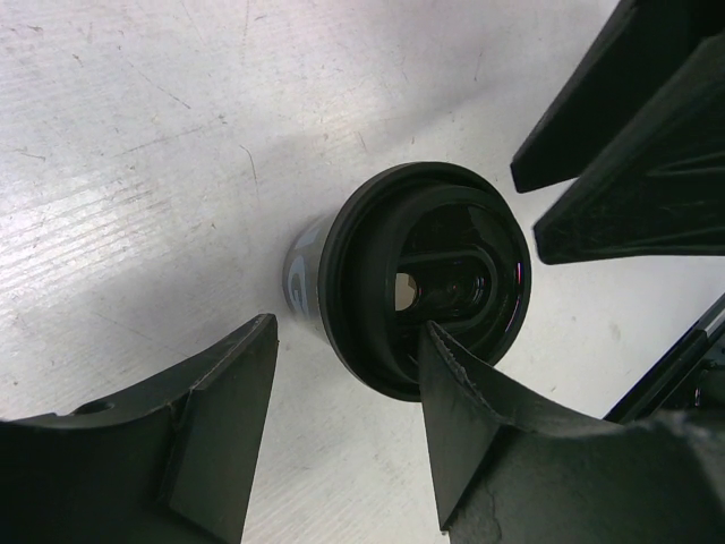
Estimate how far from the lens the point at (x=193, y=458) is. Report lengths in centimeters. That's 8.0 centimeters.
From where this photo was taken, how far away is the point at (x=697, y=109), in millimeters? I'd estimate 103 millimeters.
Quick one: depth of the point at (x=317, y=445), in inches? About 9.8 inches.
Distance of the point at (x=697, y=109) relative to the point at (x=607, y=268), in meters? Close to 0.297 meters.
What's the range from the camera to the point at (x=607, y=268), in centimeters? Maybe 36.9 centimeters.
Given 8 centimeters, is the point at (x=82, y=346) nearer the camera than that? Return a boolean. False
